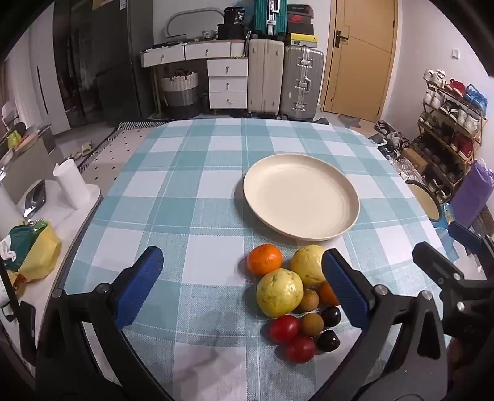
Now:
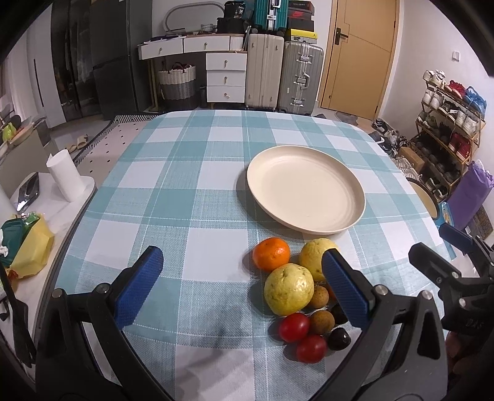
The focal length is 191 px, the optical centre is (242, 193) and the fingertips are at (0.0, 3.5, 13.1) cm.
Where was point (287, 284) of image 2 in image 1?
[276, 288]
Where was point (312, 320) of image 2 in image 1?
[302, 322]
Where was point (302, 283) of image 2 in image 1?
[290, 288]
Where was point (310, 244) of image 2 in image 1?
[300, 250]
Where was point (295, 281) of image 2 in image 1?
[284, 285]
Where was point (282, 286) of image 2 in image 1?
[271, 289]
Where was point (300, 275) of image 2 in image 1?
[289, 280]
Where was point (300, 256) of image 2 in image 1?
[291, 261]
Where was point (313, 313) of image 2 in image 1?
[303, 316]
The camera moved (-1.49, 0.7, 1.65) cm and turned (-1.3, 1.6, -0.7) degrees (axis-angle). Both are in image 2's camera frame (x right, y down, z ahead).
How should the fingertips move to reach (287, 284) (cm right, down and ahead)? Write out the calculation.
Match in image 1: (276, 288)
Lens distortion: large, but it has little effect on this depth
Corrected for the turn = (276, 288) rotated by (1.3, -1.6, 0.7) degrees = (269, 283)
Shift in x = 269 - 287 = -18 px
Pixels from centre = 269 - 242 = 27 px
Depth = (focal length * move right - pixels from centre * move ahead) / shift = (191 * (-1.49) - 27 * 1.65) / (-18) = (-284.59 - 44.55) / (-18) = -329.14 / (-18) = 18.3 cm
Right of the camera ~ 4.8 cm
Down from the camera ~ 9.7 cm
Offset = (right, down, depth) - fingertips = (4.8, 9.7, 18.3) - (0.0, 3.5, 13.1) = (4.8, 6.2, 5.2) cm
Would the fingertips close on that exact spot? no
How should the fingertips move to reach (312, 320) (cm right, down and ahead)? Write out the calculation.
Match in image 1: (302, 322)
Lens distortion: too large to triangulate
Depth by eye ~ 16.7 cm
Right of the camera ~ 7.8 cm
Down from the camera ~ 14.2 cm
Offset = (right, down, depth) - fingertips = (7.8, 14.2, 16.7) - (0.0, 3.5, 13.1) = (7.8, 10.7, 3.6) cm
Would the fingertips close on that exact spot? no
